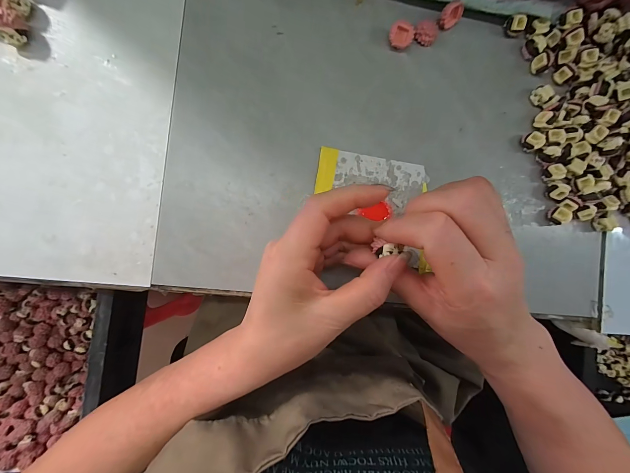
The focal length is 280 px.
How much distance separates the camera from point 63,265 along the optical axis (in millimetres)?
207

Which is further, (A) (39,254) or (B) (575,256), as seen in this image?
(B) (575,256)

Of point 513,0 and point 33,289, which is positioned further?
point 33,289

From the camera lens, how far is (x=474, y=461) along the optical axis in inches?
17.78

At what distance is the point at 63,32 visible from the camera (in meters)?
0.210

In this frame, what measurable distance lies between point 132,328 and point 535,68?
61.5 cm

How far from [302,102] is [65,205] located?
0.199m

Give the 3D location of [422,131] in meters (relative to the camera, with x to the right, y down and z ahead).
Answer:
(0.095, -0.093, 0.246)

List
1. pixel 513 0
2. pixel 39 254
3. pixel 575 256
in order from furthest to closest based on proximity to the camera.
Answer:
1. pixel 575 256
2. pixel 513 0
3. pixel 39 254

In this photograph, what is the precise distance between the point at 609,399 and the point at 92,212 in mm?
794

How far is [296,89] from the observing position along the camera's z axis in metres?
0.232

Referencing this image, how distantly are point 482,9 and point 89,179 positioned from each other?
35.7cm

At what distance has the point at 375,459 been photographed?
18.7 cm

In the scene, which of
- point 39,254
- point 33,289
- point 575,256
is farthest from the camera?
point 33,289

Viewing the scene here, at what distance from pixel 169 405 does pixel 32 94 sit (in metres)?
0.246

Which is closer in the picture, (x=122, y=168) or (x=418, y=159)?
(x=122, y=168)

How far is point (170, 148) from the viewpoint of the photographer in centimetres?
21.9

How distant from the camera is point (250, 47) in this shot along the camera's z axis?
226mm

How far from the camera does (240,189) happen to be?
22.4 cm

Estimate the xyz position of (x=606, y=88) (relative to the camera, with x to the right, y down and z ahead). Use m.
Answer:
(0.254, -0.129, 0.241)

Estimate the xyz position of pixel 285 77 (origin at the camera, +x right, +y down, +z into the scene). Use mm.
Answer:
(-25, -132, 231)

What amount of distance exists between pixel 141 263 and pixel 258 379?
0.127 m

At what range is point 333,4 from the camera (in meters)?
0.237
